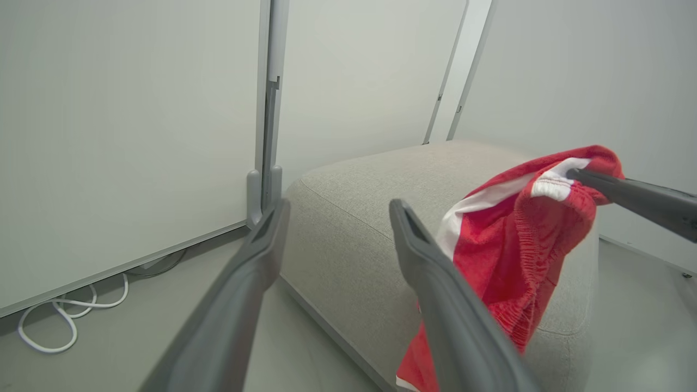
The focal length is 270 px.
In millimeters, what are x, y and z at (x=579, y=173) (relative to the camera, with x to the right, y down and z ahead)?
(173, -10, 194)

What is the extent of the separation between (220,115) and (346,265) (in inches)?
18.28

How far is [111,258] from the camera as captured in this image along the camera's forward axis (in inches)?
22.22

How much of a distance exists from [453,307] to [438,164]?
2.134 ft

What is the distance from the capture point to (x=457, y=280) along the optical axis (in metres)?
0.067

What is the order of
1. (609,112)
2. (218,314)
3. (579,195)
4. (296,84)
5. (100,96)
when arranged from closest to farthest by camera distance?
1. (218,314)
2. (579,195)
3. (100,96)
4. (296,84)
5. (609,112)

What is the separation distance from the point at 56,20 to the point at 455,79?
1420 millimetres

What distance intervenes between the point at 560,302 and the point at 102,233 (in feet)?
2.631

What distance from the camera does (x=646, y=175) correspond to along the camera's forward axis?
3.158ft

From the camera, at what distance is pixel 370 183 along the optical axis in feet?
1.713

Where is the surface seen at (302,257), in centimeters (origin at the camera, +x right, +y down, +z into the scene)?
(-8.8, 13.6, 51.7)

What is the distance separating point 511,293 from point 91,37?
2.190 feet

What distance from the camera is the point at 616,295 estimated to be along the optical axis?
855 mm

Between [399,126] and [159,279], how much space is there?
108.3 centimetres

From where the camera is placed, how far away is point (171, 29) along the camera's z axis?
491 millimetres

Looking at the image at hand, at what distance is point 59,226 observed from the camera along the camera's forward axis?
0.471m

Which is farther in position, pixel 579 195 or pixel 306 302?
pixel 306 302

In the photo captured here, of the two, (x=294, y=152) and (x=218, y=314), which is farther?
(x=294, y=152)

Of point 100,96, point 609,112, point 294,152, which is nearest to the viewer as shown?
point 100,96

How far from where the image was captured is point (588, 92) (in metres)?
1.029

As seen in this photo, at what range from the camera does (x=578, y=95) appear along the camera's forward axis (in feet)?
3.457

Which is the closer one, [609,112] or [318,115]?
[318,115]

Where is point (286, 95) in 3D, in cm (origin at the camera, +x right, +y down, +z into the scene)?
(-17.1, -25.8, 74.6)
